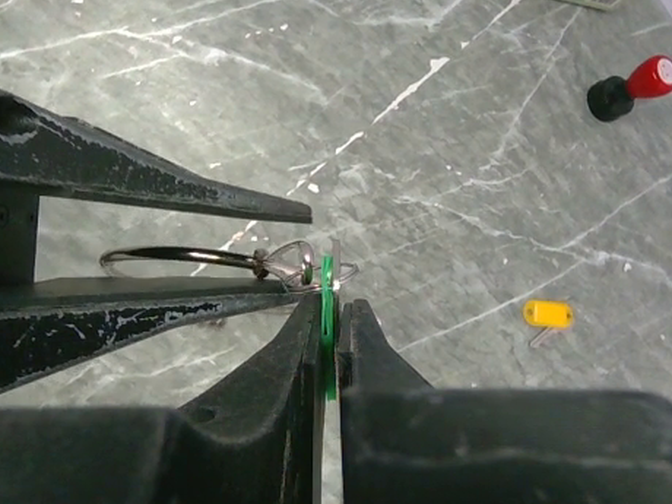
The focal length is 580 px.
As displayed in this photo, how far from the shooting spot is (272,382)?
3.68 inches

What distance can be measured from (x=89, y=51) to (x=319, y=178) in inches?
7.07

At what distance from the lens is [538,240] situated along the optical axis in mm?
500

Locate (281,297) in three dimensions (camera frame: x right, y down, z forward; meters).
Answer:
(-0.016, 0.013, 0.170)

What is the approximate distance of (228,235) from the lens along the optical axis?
16.05 inches

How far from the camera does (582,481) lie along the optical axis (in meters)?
0.04

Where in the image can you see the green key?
(325, 317)

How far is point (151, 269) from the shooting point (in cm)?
38.6

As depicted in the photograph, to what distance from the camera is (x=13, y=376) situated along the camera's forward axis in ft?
0.38

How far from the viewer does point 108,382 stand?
370 mm

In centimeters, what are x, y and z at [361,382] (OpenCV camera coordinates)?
(0.4, 2.1, 9.3)

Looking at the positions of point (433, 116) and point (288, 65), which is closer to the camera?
point (288, 65)

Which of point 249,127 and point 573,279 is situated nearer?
point 249,127

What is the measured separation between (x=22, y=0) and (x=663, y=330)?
597mm

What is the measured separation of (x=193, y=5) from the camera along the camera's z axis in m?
0.42

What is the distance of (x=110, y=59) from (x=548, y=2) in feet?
1.33

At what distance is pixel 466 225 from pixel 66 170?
1.290ft

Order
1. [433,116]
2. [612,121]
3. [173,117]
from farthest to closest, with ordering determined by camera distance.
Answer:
[612,121], [433,116], [173,117]
